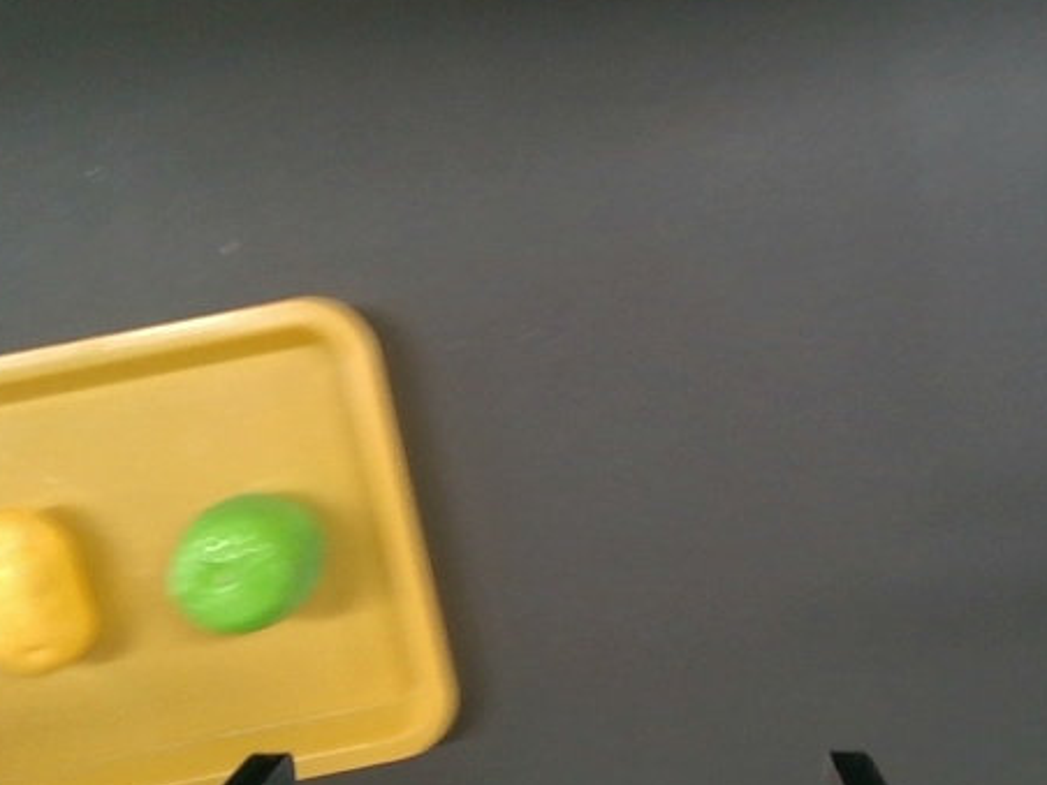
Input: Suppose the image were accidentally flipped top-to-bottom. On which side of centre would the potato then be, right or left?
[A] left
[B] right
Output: [A] left
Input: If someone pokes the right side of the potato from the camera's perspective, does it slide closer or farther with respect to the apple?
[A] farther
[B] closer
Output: [A] farther
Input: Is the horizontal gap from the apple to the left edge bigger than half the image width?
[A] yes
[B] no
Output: [B] no
